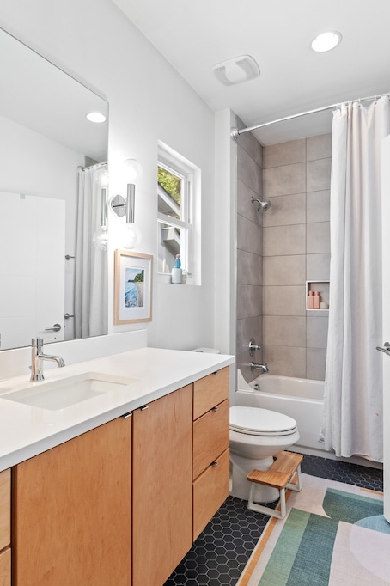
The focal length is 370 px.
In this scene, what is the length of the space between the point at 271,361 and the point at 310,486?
1.39 metres

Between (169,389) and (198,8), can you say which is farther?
(198,8)

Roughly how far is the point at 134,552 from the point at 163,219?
5.60 feet

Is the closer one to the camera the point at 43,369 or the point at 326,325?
the point at 43,369

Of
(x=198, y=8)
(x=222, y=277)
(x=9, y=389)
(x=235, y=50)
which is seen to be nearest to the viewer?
(x=9, y=389)

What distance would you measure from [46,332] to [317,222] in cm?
267

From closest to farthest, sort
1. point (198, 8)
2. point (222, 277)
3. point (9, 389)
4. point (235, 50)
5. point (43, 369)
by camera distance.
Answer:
point (9, 389)
point (43, 369)
point (198, 8)
point (235, 50)
point (222, 277)

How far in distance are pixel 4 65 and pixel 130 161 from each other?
66 centimetres

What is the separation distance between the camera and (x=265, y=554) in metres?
1.60

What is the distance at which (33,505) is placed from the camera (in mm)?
724

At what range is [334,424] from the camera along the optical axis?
242 centimetres

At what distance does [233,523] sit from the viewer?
183cm

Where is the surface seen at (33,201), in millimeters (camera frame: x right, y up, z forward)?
(-589, 334, 1340)

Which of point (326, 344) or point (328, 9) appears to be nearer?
point (328, 9)

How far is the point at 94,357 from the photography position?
5.29 feet

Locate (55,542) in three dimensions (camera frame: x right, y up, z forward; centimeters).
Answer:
(-30, -53, 77)

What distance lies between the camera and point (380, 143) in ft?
7.98

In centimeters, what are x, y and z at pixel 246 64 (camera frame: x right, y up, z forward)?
(32, 139, 227)

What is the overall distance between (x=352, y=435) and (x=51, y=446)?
218 cm

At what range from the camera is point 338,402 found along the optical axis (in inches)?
95.1

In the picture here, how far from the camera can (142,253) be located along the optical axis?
1.94m

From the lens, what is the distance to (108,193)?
1.71 metres

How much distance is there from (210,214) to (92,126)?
50.5 inches
